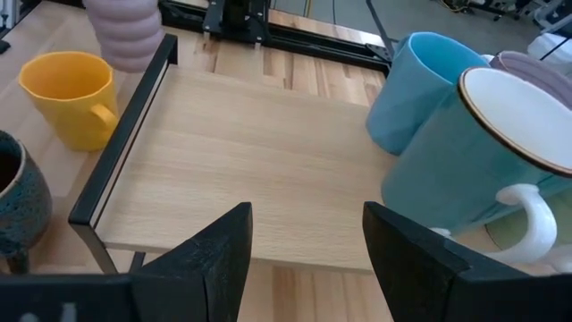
- how far do I still have to push forward to be even with the wooden riser at x=250, y=170
I need it in mm.
- 138 mm
- how far left or right do the fingers have to go to be in line with the wooden riser at x=250, y=170
I need it in mm.
- left 39 mm
